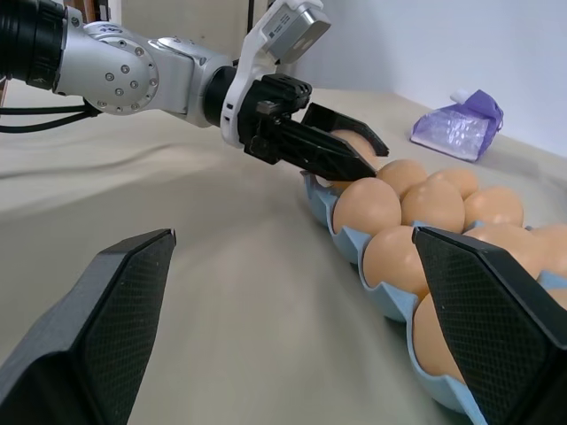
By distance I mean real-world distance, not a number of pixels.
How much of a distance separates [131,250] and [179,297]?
11.4 cm

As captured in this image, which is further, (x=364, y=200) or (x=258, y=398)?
(x=364, y=200)

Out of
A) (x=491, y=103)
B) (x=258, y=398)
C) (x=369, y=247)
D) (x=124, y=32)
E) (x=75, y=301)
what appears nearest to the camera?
(x=75, y=301)

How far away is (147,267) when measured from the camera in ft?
0.273

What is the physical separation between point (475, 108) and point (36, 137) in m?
0.546

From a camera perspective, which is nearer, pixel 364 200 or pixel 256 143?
pixel 364 200

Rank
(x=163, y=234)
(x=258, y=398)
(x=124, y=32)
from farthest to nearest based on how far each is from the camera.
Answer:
(x=124, y=32) > (x=258, y=398) > (x=163, y=234)

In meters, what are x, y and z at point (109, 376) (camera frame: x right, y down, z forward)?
(-0.031, 0.030, 0.063)

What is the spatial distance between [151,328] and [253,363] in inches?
3.35

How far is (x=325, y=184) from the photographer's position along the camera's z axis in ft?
0.848

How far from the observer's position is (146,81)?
0.814 feet

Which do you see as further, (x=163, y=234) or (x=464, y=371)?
(x=163, y=234)

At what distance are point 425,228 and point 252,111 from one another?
0.178 metres

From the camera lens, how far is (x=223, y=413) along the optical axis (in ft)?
0.441

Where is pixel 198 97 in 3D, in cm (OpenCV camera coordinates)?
(-6.3, -9.0, 27.5)

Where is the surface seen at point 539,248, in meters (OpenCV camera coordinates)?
(0.147, 0.021, 0.194)

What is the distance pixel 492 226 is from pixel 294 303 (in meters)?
0.119

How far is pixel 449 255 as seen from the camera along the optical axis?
8.5cm

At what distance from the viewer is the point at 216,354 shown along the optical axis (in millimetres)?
158

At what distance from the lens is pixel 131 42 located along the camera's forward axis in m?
0.238

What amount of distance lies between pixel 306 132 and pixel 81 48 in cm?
15.7

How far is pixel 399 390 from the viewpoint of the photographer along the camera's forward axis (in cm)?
15.5

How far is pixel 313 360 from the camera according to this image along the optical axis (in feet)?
0.534
